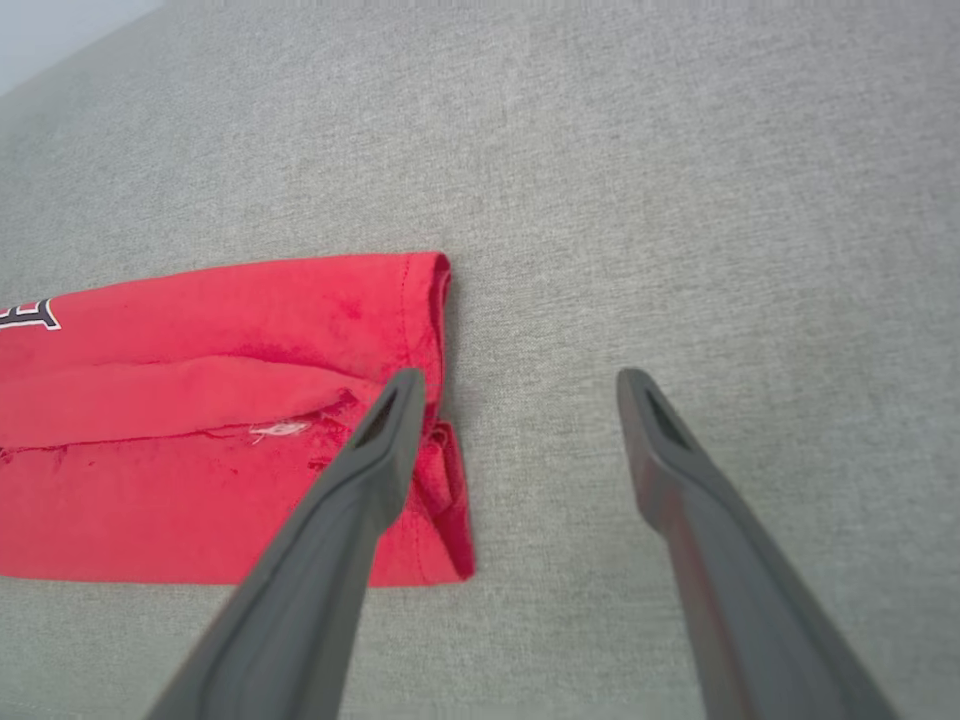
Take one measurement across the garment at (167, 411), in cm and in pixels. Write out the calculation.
Actual size ≈ 14.1 cm
Edge pixels: (162, 278), (174, 581)
Apparent size = sqrt((174 - 162)^2 + (581 - 278)^2) = 303 px
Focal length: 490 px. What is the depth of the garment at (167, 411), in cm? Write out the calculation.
Distance = focal length * actual size / apparent size = 490 * 14.1 / 303 = 22.8 cm
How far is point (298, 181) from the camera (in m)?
0.243
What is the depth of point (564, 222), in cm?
19.6
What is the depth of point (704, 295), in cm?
17.5
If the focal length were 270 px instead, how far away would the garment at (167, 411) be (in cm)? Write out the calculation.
Distance = focal length * actual size / apparent size = 270 * 14.1 / 303 = 12.6 cm
